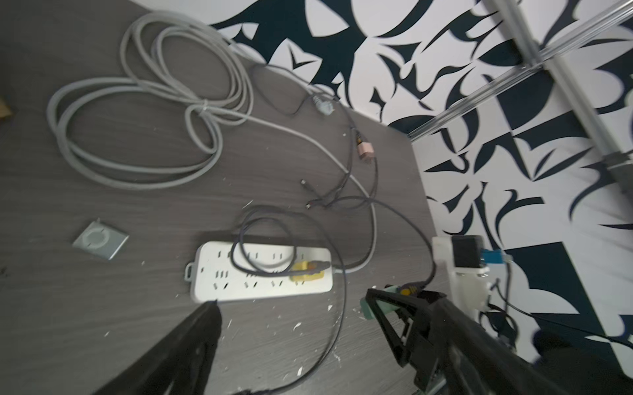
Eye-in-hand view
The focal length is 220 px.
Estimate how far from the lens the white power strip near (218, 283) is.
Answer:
12 in
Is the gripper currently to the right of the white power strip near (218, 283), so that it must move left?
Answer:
yes
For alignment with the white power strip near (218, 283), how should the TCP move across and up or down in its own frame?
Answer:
left by 6 in, down by 6 in
